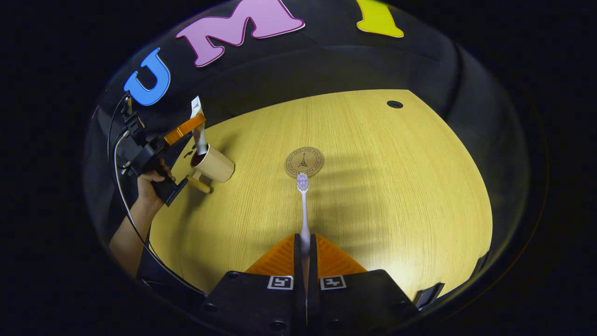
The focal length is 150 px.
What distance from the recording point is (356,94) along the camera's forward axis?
45.6cm

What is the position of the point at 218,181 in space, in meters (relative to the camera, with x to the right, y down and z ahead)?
(-0.223, 0.029, 0.373)

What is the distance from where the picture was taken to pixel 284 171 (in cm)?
34.0

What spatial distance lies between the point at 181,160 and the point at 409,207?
2.815ft

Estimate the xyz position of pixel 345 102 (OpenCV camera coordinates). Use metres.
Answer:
(0.158, -0.267, 0.441)

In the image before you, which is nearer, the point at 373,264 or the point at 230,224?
the point at 373,264

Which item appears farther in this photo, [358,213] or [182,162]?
[182,162]

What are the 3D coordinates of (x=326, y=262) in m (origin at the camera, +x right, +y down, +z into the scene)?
(0.019, 0.070, 0.085)

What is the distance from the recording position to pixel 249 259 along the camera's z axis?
0.777 ft

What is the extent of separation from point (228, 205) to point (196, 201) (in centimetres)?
14.6

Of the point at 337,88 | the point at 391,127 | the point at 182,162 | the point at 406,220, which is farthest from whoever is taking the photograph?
the point at 182,162

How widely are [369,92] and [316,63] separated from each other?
0.232m

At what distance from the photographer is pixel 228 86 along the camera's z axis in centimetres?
42.2

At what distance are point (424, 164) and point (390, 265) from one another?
24.4cm

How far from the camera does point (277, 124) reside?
1.524 feet

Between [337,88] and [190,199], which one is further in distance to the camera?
[337,88]

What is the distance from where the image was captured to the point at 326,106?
454mm

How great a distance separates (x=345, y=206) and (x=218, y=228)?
292mm

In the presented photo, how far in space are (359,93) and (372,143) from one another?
297mm

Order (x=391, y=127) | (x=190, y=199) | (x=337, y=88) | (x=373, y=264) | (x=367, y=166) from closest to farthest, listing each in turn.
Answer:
1. (x=373, y=264)
2. (x=367, y=166)
3. (x=391, y=127)
4. (x=190, y=199)
5. (x=337, y=88)

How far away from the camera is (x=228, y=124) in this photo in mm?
589

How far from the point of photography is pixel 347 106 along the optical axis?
16.82 inches

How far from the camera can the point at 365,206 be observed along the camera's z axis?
0.794ft
